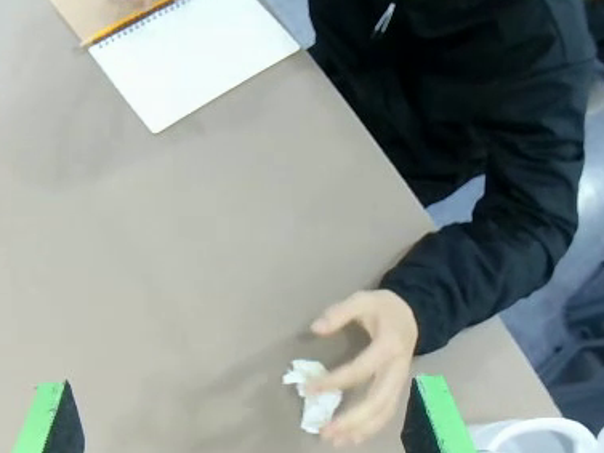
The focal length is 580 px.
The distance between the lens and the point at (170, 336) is 21.4 in.
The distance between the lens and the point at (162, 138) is 24.1 in.
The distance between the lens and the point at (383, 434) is 21.5 in.
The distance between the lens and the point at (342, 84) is 32.5 in.
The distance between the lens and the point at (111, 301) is 21.4 in.
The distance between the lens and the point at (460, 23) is 23.2 in.
